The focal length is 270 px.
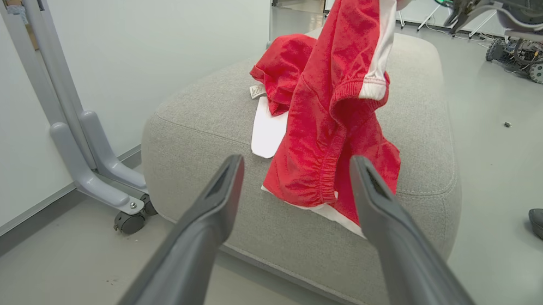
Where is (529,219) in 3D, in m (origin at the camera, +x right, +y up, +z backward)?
(0.769, -0.202, -0.722)

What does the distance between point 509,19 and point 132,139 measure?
2.833 feet

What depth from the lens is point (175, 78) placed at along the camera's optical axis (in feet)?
2.92

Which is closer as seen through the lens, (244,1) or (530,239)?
(530,239)

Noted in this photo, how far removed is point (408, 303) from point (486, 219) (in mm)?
905

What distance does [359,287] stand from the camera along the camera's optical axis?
1.321ft

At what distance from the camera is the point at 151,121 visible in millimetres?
485

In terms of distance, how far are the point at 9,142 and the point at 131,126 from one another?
11.14 inches

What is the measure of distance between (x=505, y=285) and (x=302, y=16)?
148.47 inches

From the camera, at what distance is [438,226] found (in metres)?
0.33

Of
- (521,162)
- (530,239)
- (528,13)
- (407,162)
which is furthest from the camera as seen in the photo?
(521,162)

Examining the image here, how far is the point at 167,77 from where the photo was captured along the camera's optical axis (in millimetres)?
856

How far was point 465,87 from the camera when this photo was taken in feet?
5.32

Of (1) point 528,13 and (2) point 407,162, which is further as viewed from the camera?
(2) point 407,162

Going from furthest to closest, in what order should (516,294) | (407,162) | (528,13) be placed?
(516,294) > (407,162) > (528,13)

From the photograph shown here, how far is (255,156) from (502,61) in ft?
9.89

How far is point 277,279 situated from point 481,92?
1.79 metres

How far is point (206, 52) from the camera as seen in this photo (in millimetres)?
982

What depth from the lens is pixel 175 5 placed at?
0.80 metres

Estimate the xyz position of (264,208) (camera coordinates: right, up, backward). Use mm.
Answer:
(-10, -84, -404)

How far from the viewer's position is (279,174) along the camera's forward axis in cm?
33.4

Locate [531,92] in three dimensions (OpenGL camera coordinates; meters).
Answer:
(1.792, 0.413, -1.659)
